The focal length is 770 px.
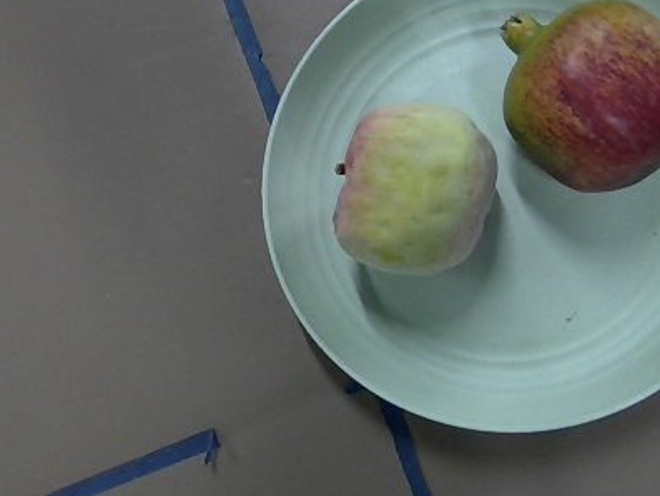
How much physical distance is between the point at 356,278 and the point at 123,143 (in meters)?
0.153

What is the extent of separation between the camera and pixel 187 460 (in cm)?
39.6

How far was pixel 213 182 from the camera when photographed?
0.411 m

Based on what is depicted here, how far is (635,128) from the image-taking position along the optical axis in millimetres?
300

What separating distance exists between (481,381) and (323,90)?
16.0 cm

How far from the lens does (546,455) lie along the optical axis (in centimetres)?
35.9

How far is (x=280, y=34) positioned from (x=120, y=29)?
9.3cm

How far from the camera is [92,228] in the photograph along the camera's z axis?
0.423 meters

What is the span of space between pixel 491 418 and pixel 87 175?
0.826 ft

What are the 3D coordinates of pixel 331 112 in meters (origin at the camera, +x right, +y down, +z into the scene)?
(0.001, -0.067, 0.385)

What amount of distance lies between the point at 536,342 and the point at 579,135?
0.103m

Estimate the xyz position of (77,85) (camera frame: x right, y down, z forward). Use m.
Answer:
(-0.142, -0.091, 0.436)

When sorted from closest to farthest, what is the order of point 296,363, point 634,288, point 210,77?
point 634,288, point 296,363, point 210,77

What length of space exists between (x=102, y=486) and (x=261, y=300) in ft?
0.431

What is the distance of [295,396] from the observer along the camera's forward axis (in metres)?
0.388

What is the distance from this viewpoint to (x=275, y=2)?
417 millimetres

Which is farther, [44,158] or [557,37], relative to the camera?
[44,158]

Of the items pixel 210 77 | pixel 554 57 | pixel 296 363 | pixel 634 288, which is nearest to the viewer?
pixel 554 57

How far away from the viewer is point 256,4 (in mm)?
419

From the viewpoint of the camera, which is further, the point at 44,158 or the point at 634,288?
the point at 44,158

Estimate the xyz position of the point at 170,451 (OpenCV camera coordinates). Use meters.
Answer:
(-0.083, 0.106, 0.398)

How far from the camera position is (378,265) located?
0.327m

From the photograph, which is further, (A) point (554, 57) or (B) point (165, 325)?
(B) point (165, 325)
